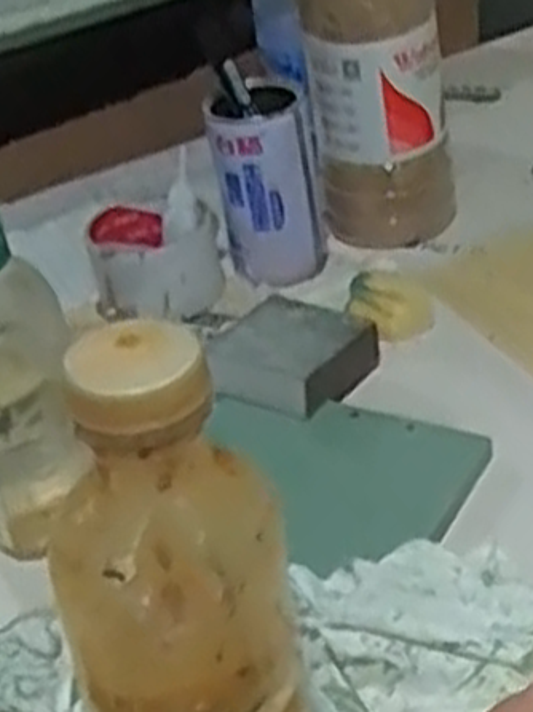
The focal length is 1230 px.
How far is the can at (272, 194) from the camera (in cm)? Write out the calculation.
Edge pixels: (246, 79), (288, 286)
Real size ≈ 13.5 cm
Apparent size = √((288 - 246)² + (286 - 79)²) = 211 px
Depth = focal length · real size / apparent size = 1230 · 13.5 / 211 = 78.7 cm
